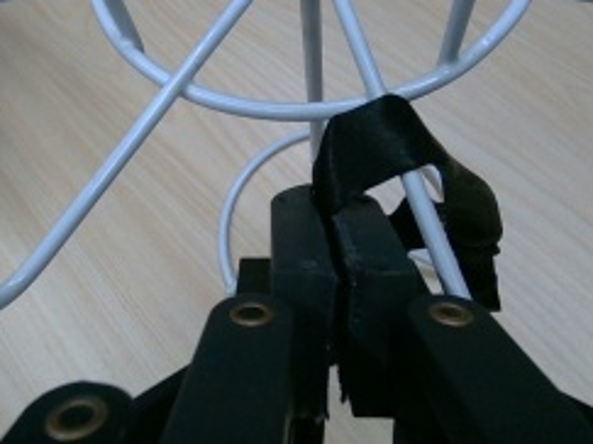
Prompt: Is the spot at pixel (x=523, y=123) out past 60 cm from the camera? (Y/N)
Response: N

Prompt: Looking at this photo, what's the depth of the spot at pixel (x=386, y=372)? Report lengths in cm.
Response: 8.2 cm

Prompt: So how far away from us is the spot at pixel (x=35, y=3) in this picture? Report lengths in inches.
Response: 14.9 in

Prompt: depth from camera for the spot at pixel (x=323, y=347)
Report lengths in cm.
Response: 8.3 cm

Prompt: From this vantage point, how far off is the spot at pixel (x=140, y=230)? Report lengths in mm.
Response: 312 mm

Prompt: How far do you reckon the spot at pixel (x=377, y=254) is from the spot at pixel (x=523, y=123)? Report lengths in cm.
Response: 27.0 cm

